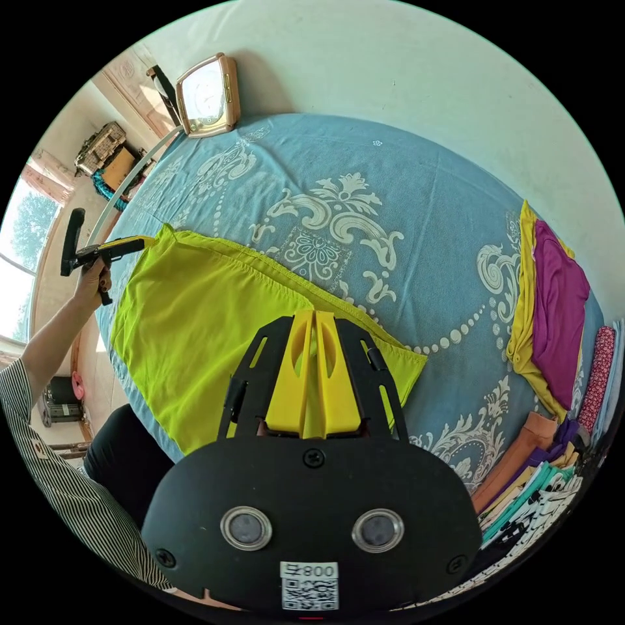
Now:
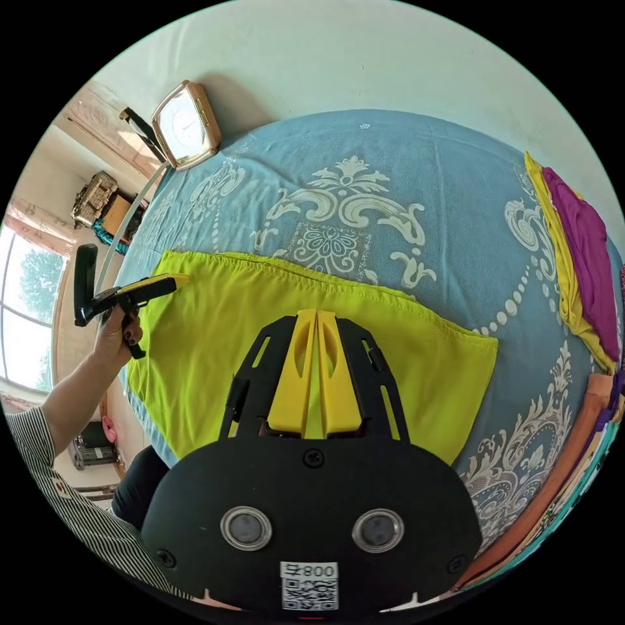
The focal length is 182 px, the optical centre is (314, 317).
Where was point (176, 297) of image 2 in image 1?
[171, 273]
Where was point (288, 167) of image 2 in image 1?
[296, 168]
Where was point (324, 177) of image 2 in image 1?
[326, 187]
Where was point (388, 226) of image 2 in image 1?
[368, 247]
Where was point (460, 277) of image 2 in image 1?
[416, 303]
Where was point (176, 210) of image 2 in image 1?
[182, 180]
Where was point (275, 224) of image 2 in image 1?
[274, 222]
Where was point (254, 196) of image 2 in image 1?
[260, 188]
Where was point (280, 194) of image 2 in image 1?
[284, 194]
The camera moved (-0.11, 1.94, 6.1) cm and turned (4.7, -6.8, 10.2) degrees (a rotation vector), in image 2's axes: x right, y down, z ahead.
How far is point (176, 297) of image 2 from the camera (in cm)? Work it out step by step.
Match in image 1: (171, 273)
Lens distortion: too large to triangulate
Depth by eye ~ 34.9 cm
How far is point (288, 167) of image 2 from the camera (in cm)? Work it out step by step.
Match in image 1: (296, 168)
Lens distortion: too large to triangulate
Depth by eye ~ 34.5 cm
